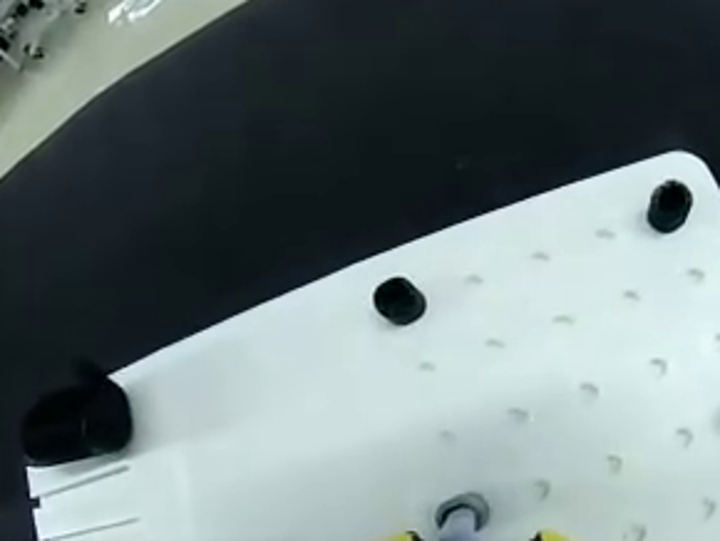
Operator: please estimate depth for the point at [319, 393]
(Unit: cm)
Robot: about 15.4 centimeters
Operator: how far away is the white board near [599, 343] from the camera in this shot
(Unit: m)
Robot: about 0.126 meters
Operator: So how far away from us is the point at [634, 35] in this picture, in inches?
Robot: about 6.3 inches
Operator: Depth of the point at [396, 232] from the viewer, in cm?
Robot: about 16.7 centimeters
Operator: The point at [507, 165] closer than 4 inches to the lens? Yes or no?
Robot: no
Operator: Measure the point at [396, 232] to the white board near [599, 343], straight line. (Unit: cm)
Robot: about 7.2 centimeters
